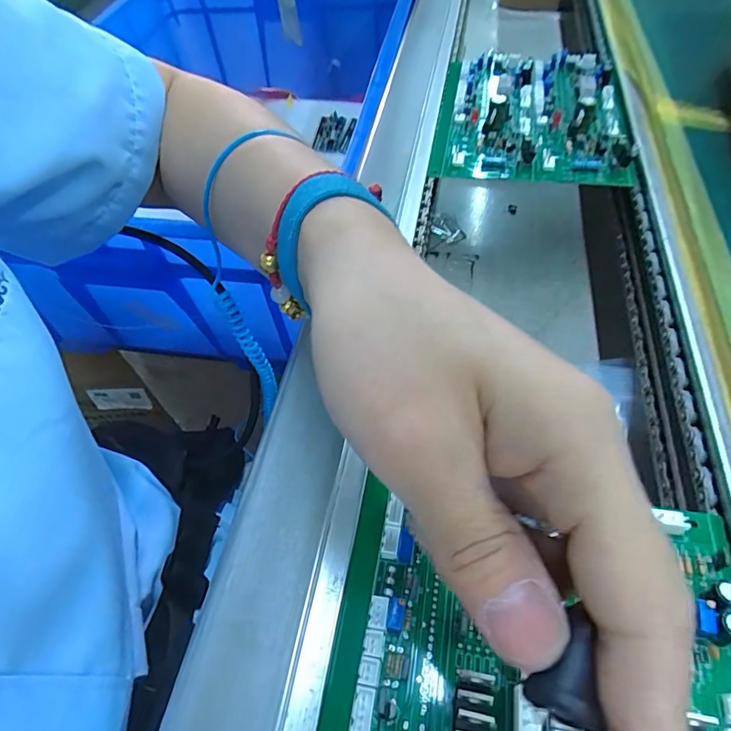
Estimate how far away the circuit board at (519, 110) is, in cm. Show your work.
Edges: (434, 131), (631, 143)
True span ≈ 14.8 cm
Span in pixels = √((631 - 434)² + (143 - 131)²) = 197 px
Focal length ≈ 490 px
Distance from the camera = focal length × true span / span in pixels = 490 × 14.8 / 197 = 36.8 cm
